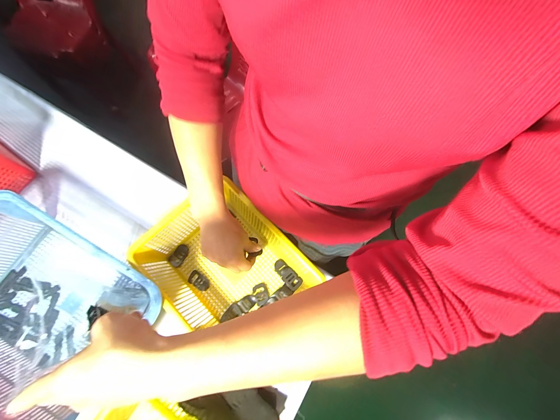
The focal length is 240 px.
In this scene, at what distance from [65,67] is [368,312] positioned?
165.9 centimetres

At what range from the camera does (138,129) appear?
5.139 feet

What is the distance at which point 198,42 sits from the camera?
0.823ft

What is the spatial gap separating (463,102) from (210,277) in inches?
17.44

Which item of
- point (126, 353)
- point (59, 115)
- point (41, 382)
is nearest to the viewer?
point (126, 353)

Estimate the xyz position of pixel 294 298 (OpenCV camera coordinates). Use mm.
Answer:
(11, 67, 184)

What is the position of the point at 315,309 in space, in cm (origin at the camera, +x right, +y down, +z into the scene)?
(2.3, 6.6, 16.0)

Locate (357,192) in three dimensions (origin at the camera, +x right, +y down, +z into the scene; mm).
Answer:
(83, -19, 258)

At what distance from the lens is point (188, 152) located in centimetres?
32.5

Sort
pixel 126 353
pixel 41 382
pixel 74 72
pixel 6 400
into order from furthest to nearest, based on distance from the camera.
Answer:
pixel 74 72
pixel 6 400
pixel 41 382
pixel 126 353

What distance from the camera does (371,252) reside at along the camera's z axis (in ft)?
0.637

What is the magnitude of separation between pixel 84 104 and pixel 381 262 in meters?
1.641

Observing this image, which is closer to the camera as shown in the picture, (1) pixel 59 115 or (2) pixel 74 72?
(1) pixel 59 115

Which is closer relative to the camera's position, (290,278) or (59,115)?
(290,278)

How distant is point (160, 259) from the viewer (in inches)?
17.62

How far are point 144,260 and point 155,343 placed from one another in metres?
0.289

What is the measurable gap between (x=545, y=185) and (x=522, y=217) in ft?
0.052

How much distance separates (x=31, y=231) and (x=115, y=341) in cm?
46.4

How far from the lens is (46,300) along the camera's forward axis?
0.445 meters

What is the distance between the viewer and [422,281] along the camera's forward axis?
14.9 centimetres

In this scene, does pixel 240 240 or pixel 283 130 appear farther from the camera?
pixel 240 240

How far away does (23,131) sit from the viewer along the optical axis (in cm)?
53.3

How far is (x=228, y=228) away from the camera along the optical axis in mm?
363
